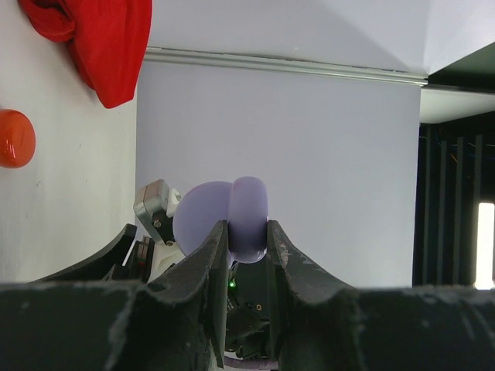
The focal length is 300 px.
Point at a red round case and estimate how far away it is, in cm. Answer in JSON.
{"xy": [14, 137], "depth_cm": 24.1}
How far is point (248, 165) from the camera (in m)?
0.932
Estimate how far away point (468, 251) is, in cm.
204.5
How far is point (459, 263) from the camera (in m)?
2.071
